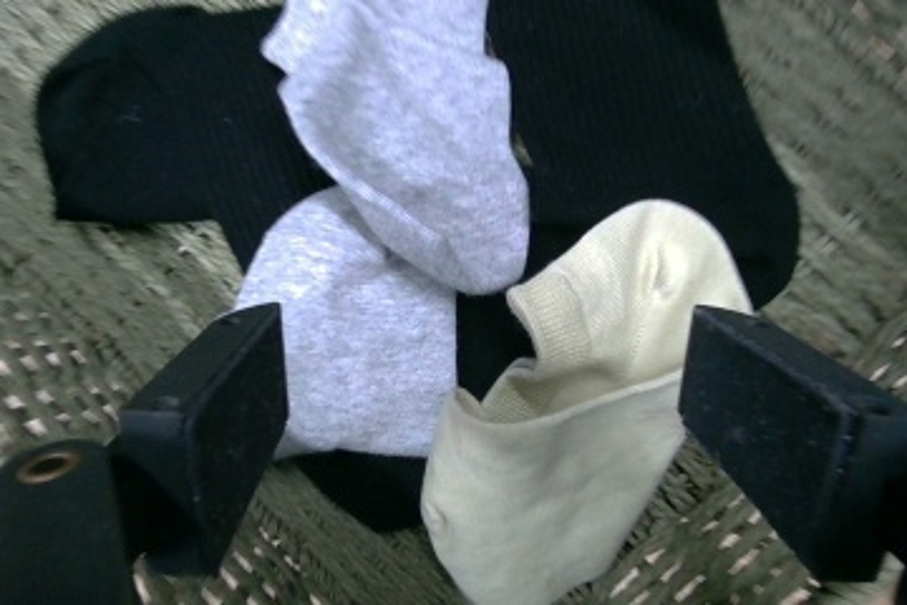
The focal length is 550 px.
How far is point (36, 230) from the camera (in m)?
0.20
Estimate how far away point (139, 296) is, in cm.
19.9
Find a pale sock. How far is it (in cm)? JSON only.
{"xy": [553, 455], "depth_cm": 14.2}
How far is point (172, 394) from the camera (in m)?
0.07
